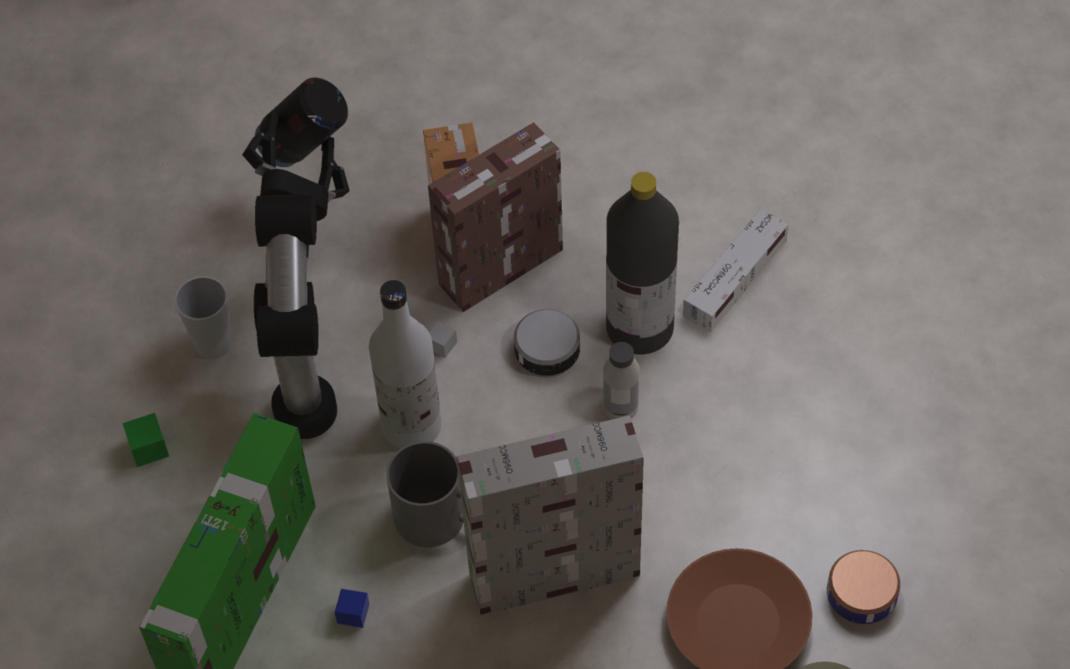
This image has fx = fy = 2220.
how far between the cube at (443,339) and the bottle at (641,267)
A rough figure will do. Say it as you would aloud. one foot
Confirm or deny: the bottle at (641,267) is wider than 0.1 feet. yes
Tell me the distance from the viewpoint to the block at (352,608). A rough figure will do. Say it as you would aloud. nine feet
